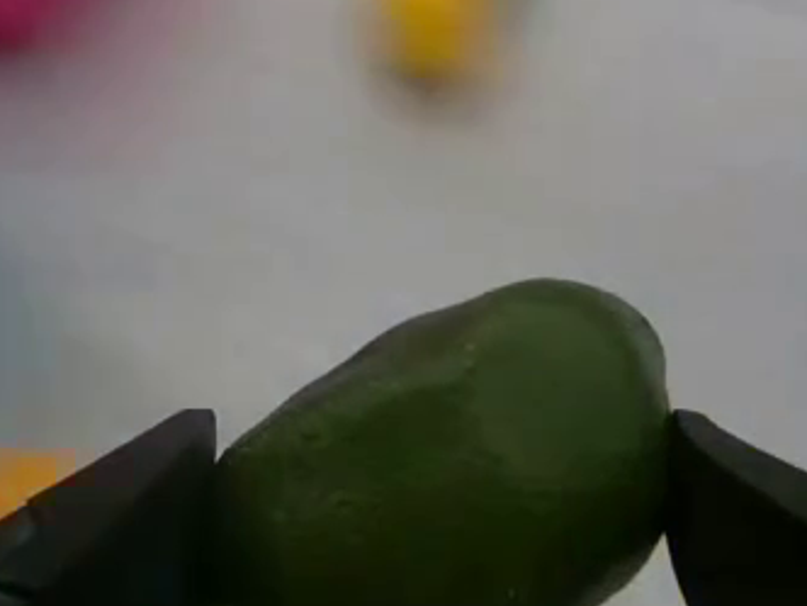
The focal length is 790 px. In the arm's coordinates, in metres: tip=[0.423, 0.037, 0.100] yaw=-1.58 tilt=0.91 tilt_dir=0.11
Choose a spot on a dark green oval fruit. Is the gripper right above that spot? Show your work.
Dark green oval fruit: pixel (441, 492)
Spot straight below the gripper: (448, 439)
Error right in the picture ≈ 0.000 m
Error up in the picture ≈ -0.013 m
Picture right, in the arm's axes = (cos(yaw), sin(yaw)) = (cos(-1.58), sin(-1.58)) = (-0.009, -1.000)
Picture up, in the arm's axes = (-sin(yaw), cos(yaw)) = (1.000, -0.009)
Move = error right * picture right + error up * picture up = 0.000 * (-0.009, -1.000) + (-0.013) * (1.000, -0.009) = (-0.013, 0.000) m
Goal = tip + move = (0.423, 0.037) + (-0.013, 0.000) = (0.410, 0.037) m
Length of the move = sqrt((-0.013)^2 + 0.000^2) = 0.013 m
Lined up (within 0.02 m)? 0.013 < 0.02, so yes
